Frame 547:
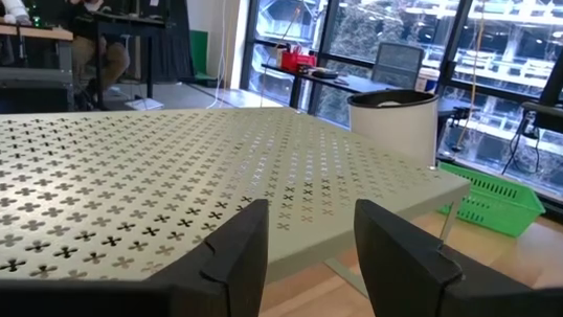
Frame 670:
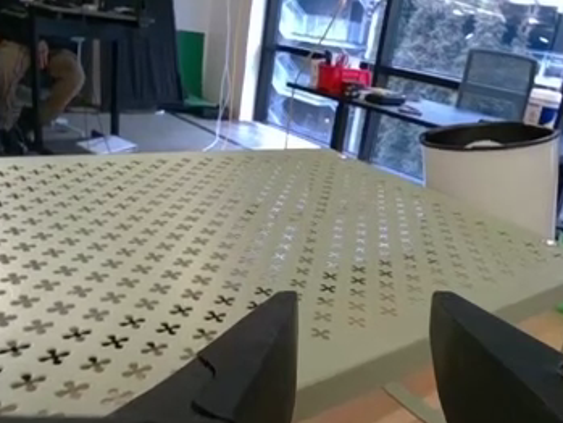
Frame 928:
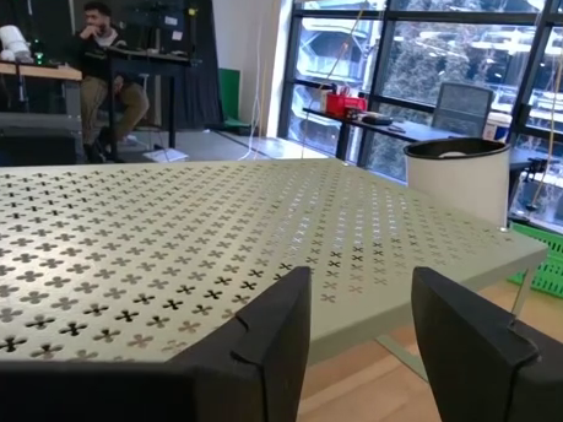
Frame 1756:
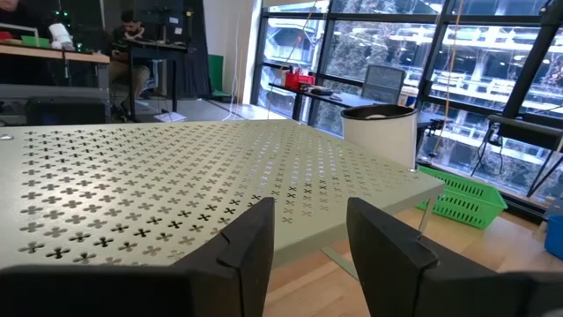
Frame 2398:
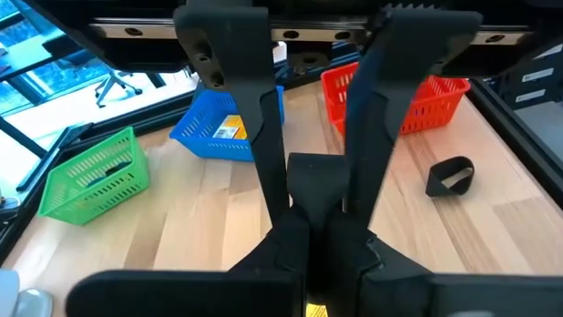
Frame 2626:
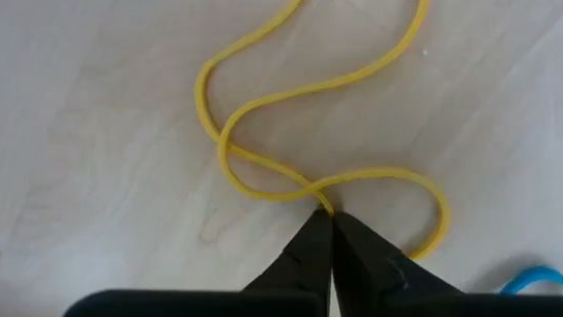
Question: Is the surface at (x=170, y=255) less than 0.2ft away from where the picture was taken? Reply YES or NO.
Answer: NO

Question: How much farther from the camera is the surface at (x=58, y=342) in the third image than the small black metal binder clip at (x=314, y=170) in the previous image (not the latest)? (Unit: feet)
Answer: 0.1ft

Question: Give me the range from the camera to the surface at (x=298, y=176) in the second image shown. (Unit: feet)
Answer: 1.1ft

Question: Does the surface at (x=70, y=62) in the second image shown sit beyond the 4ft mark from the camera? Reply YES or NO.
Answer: YES

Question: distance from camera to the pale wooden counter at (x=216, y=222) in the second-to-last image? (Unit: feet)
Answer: 1.2ft

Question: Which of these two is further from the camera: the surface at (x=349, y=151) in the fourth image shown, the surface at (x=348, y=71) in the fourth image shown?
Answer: the surface at (x=348, y=71) in the fourth image shown

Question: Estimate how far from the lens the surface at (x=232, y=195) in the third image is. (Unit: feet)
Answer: 0.9ft

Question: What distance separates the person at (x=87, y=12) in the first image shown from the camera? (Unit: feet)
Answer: 9.4ft

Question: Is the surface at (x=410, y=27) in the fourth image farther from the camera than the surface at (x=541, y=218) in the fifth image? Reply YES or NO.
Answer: YES

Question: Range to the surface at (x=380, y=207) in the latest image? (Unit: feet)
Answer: 0.3ft

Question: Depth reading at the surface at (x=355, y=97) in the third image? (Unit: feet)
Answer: 8.8ft

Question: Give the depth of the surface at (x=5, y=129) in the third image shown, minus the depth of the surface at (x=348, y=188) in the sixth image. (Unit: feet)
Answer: 7.5ft

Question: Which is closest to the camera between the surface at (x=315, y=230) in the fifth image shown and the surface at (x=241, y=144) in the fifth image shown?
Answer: the surface at (x=315, y=230) in the fifth image shown

